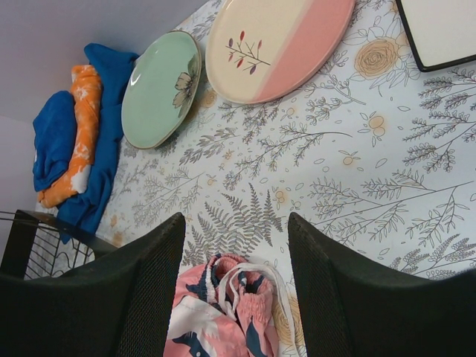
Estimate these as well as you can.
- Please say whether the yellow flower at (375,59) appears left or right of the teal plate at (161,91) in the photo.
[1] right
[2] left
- 1
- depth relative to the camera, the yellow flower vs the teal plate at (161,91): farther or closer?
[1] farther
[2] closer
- 2
